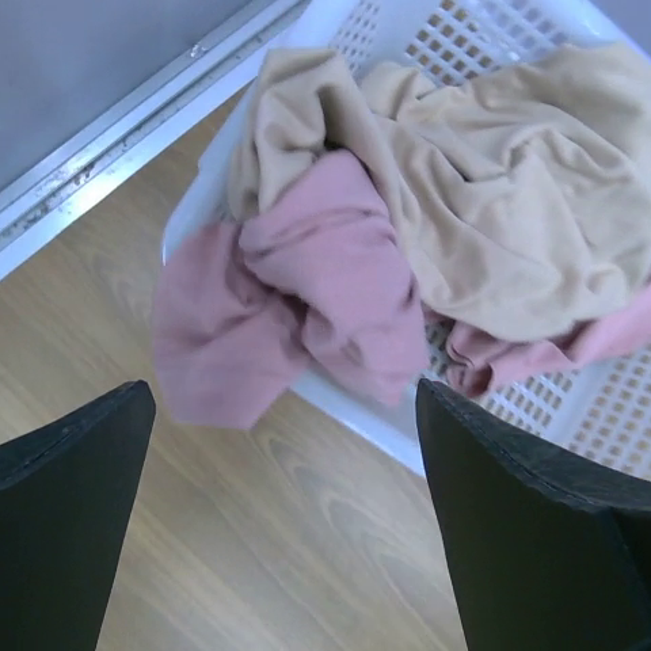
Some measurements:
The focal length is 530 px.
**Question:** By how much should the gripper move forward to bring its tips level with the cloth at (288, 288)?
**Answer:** Roughly 0.068 m ahead of the tips.

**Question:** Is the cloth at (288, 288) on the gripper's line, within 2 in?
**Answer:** yes

